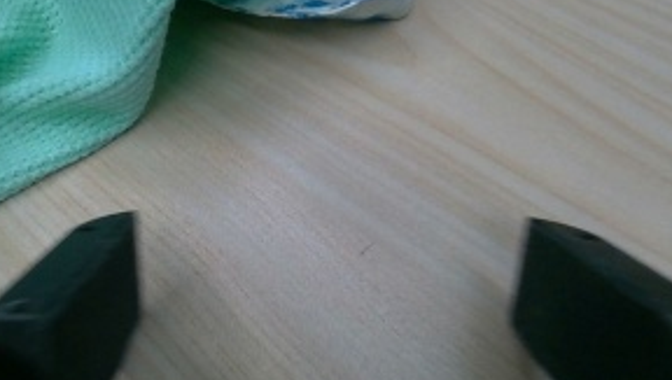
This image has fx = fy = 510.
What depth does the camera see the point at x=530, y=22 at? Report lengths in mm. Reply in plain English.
It's about 153 millimetres away.
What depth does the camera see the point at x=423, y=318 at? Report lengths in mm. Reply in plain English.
It's about 105 millimetres away.
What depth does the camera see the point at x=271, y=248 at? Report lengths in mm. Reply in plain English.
It's about 109 millimetres away.
